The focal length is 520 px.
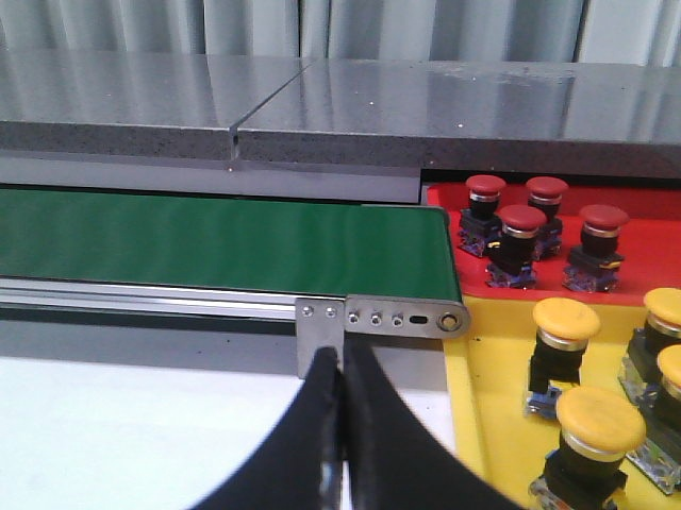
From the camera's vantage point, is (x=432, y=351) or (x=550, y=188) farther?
(x=550, y=188)

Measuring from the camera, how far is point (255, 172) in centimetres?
64.7

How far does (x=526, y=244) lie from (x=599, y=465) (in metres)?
0.222

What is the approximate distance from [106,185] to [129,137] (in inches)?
3.34

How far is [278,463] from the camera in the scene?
0.071m

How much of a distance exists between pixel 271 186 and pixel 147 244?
0.267m

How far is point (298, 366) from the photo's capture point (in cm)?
36.8

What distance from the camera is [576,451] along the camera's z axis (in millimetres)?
243

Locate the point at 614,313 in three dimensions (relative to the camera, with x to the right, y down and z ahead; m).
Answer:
(0.210, 0.054, 0.400)

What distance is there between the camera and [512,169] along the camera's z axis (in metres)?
0.595

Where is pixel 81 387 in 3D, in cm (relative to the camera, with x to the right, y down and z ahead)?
(-17.9, 10.1, 37.0)

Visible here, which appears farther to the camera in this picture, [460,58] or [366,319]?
[460,58]

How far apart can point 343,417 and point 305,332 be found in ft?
0.876

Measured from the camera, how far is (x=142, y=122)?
64.3 centimetres

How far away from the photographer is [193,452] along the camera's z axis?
0.320 meters

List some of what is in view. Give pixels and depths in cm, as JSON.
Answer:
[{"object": "end plate", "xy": [400, 318], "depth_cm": 33.8}, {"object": "grey metal bracket", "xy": [318, 325], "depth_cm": 35.0}]

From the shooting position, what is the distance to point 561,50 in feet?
3.819

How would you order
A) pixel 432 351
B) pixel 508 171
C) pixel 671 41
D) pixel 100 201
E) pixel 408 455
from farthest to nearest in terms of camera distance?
pixel 671 41, pixel 508 171, pixel 100 201, pixel 432 351, pixel 408 455
